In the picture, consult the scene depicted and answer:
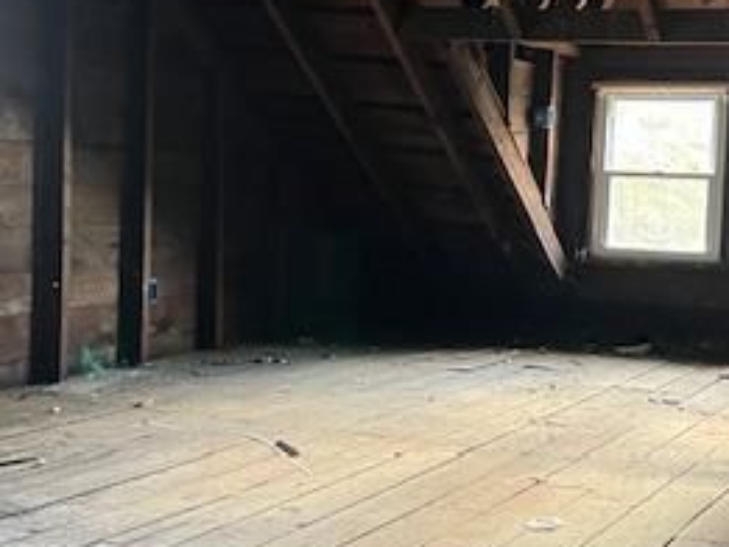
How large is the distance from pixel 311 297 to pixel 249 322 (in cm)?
46

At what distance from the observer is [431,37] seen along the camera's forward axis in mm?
5374

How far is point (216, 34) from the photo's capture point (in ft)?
20.2

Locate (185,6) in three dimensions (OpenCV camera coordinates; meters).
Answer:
(-0.81, -1.22, 5.96)

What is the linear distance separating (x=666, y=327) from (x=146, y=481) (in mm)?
3971

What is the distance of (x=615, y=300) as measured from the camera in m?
7.05

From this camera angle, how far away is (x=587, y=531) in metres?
3.34

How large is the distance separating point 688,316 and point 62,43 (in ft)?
11.8

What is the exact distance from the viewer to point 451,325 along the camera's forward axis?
24.5 ft

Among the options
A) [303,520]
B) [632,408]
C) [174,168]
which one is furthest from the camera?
[174,168]

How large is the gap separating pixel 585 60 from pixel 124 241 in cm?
268

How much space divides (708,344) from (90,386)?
3332 mm

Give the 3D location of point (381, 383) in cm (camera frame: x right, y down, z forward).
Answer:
(8, 48, 566)

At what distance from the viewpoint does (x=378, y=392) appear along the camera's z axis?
543 centimetres

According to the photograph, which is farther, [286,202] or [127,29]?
[286,202]

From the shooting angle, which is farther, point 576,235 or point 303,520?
point 576,235

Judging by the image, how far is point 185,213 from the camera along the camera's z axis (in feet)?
20.6

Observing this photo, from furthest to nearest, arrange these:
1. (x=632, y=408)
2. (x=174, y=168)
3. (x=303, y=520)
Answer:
1. (x=174, y=168)
2. (x=632, y=408)
3. (x=303, y=520)

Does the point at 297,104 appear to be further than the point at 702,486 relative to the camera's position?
Yes

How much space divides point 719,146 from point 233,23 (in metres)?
2.62

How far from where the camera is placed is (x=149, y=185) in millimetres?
5912

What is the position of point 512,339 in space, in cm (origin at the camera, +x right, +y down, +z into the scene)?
(84, 37, 726)

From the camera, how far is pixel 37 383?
17.8 feet
